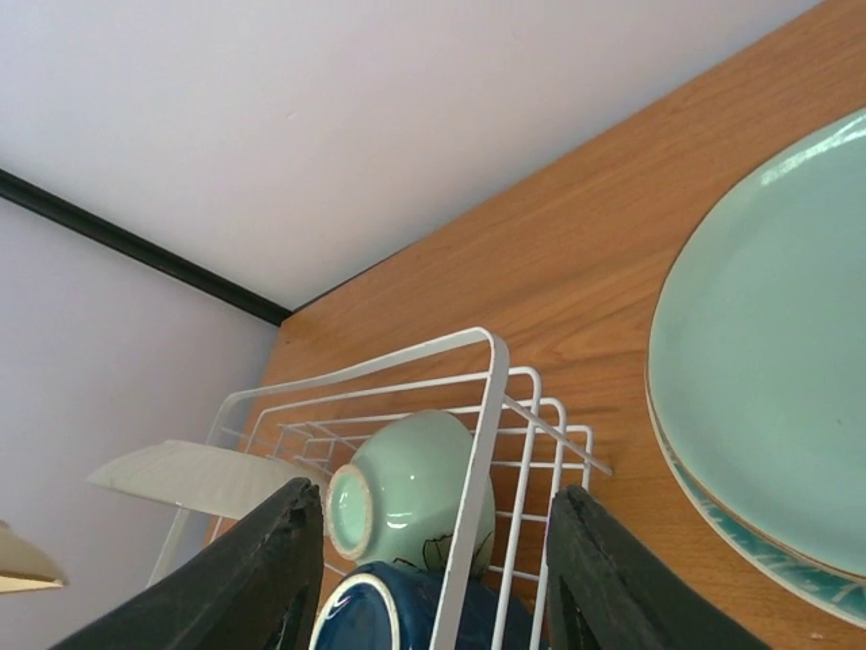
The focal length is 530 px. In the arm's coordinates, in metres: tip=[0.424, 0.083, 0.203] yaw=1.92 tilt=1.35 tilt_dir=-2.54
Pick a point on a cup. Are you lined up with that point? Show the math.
Cup: pixel (393, 501)
Going straight down, the gripper lands: below the picture
Error right in the picture: about -0.156 m
Error up in the picture: about 0.085 m
Picture right, in the arm's axes = (cos(yaw), sin(yaw)) = (cos(1.92), sin(1.92)) = (-0.342, 0.940)
Picture up, in the arm's axes = (-sin(yaw), cos(yaw)) = (-0.940, -0.342)
Move = error right * picture right + error up * picture up = -0.156 * (-0.342, 0.940) + 0.085 * (-0.940, -0.342) = (-0.027, -0.176) m
Target = tip + move = (0.424, 0.083) + (-0.027, -0.176) = (0.397, -0.093) m
Length of the move = sqrt((-0.027)^2 + (-0.176)^2) = 0.178 m
Lined up (within 0.02 m)? 0.178 >= 0.02, so no
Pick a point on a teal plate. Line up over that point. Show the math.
Teal plate: pixel (755, 364)
Going straight down, the gripper lands: below the picture
Error right in the picture: about 0.024 m
Error up in the picture: about 0.109 m
Picture right, in the arm's axes = (cos(yaw), sin(yaw)) = (cos(1.92), sin(1.92)) = (-0.342, 0.940)
Picture up, in the arm's axes = (-sin(yaw), cos(yaw)) = (-0.940, -0.342)
Move = error right * picture right + error up * picture up = 0.024 * (-0.342, 0.940) + 0.109 * (-0.940, -0.342) = (-0.111, -0.015) m
Target = tip + move = (0.424, 0.083) + (-0.111, -0.015) = (0.313, 0.068) m
Length of the move = sqrt((-0.111)^2 + (-0.015)^2) = 0.112 m
Lined up already (within 0.02 m)? 0.112 >= 0.02, so no
